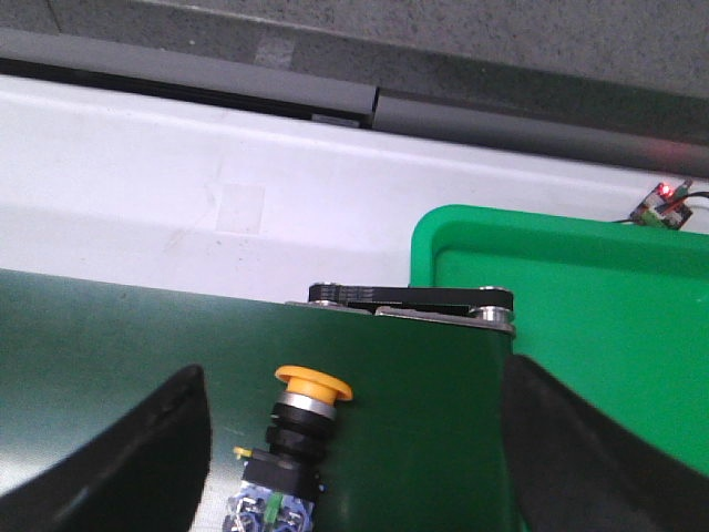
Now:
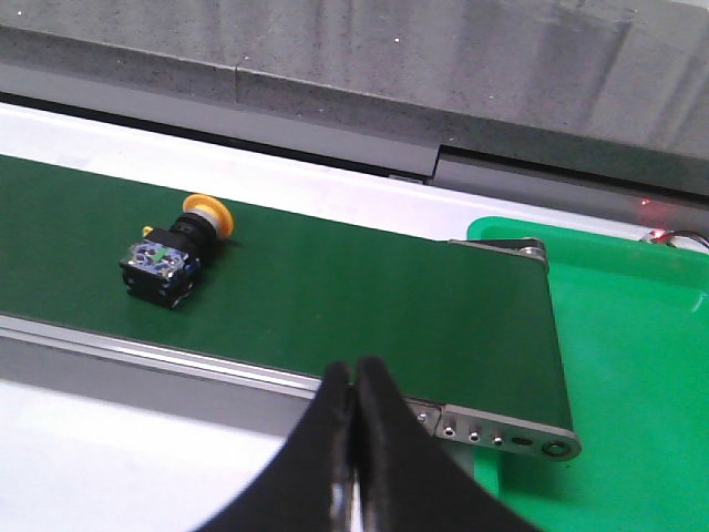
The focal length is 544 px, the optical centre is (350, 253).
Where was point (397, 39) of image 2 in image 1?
out of view
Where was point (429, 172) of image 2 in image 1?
[367, 110]
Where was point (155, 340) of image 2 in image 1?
out of view
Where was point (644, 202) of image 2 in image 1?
[654, 146]
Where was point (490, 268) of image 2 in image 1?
[433, 357]
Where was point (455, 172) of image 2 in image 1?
[401, 110]
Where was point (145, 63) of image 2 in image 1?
out of view
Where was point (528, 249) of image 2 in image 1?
[490, 311]
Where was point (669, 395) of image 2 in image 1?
hidden
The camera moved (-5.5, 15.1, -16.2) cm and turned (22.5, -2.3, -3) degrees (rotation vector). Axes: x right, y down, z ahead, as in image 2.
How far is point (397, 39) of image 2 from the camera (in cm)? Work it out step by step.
In image 1: out of view, so can't triangulate
Depth by eye ~ 66.0 cm
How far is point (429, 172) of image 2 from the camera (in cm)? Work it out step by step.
In image 1: (367, 110)
Lens distortion: small
Without the rotation = (367, 110) rotated by (-22.5, 2.3, 3) degrees = (390, 329)
Parallax in y = 329 - 172 = 157 px
Pixels from centre = 329 - 253 = 76 px
Depth = (focal length * move down - pixels from centre * move ahead) / parallax = (544 * 15.1 - 76 * (-16.2)) / 157 = (8214.4 - (-1231.2)) / 157 = 9445.6 / 157 = 60.2 cm
